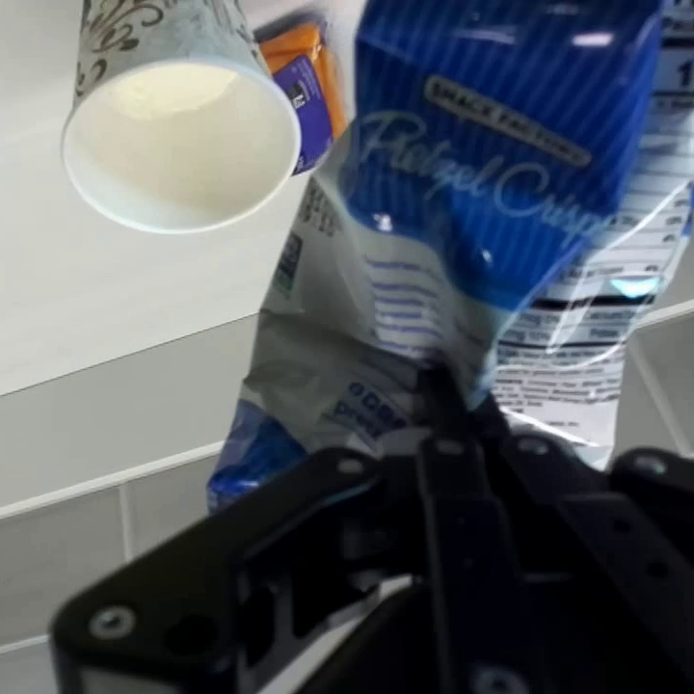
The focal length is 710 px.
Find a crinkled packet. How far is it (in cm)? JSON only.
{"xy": [491, 227], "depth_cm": 12.6}
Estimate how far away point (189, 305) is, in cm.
55.6
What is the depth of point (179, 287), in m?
0.533
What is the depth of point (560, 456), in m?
0.125
